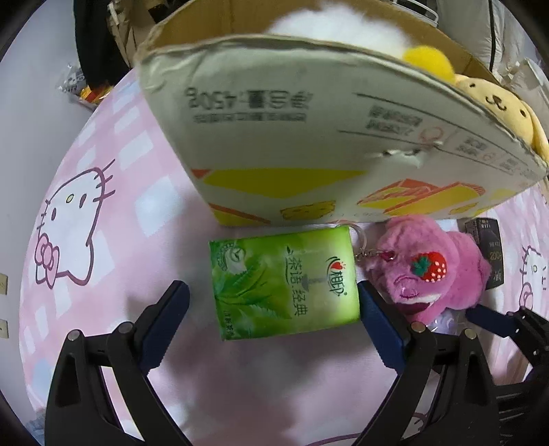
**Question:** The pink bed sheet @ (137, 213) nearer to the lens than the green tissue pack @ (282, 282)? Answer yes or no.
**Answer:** no

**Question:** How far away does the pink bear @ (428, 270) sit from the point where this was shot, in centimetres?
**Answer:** ~8 centimetres

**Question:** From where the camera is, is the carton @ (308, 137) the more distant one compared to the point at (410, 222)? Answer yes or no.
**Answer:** no

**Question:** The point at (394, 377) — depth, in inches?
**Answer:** ~4 inches

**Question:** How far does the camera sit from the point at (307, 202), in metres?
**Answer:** ~0.10 metres

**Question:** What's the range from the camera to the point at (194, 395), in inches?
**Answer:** ~4 inches

